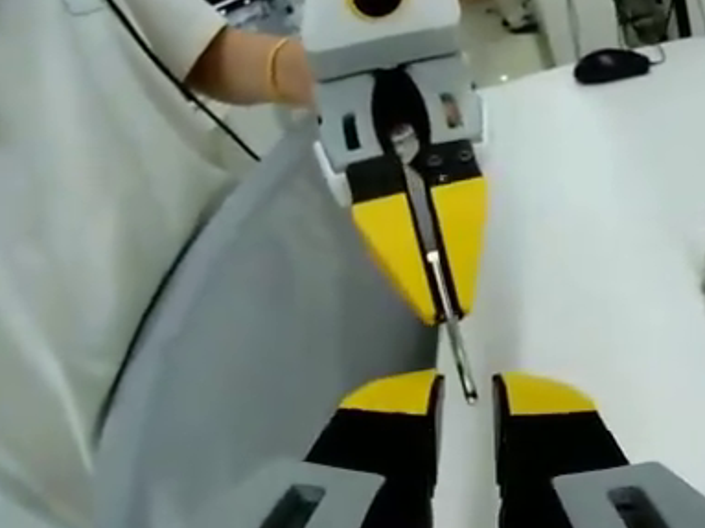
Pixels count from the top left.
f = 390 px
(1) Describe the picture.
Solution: A yellow-tipped gripper holds a thin metal tool out toward a second, open yellow-and-black gripper beside a white table, with a person's arm in the background.
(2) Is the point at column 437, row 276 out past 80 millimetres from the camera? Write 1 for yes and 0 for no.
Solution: 1
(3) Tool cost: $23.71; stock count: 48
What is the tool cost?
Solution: $23.71
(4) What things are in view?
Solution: Two yellow-and-black grippers, a thin metal tool, a black computer mouse, a white table, grey and pale fabric, a dark cable and a person's arm.
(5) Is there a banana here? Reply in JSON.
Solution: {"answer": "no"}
